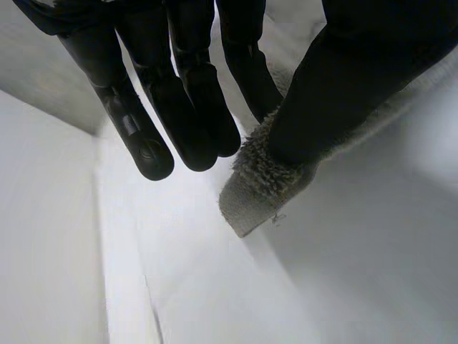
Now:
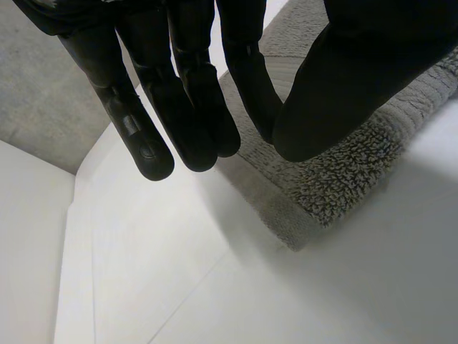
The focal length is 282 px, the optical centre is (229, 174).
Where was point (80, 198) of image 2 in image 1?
[106, 157]
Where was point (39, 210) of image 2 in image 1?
[70, 168]
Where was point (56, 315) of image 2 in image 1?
[99, 255]
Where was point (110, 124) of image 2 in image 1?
hidden
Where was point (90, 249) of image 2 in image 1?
[124, 199]
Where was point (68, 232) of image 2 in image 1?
[98, 188]
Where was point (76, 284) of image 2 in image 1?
[115, 229]
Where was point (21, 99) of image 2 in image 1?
[43, 63]
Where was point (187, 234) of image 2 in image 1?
[217, 180]
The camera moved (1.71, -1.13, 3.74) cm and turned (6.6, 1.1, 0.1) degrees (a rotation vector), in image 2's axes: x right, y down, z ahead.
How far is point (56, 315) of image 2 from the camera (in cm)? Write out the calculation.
In image 1: (99, 255)
Lens distortion: small
Without the rotation = (99, 255) rotated by (-6.6, -1.1, -0.1) degrees = (87, 293)
Parallax in x = 87 - 56 = 31 px
Pixels from centre = 87 - 229 = -142 px
Depth = (focal length × move right - pixels from centre × move ahead) / parallax = (282 × 1.71 - (-142) × 3.74) / 31 = (482.22 - (-531.08)) / 31 = 1013.3 / 31 = 32.7 cm
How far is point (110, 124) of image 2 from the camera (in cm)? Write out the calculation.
In image 1: hidden, so can't triangulate
Estimated depth ≈ 62.3 cm
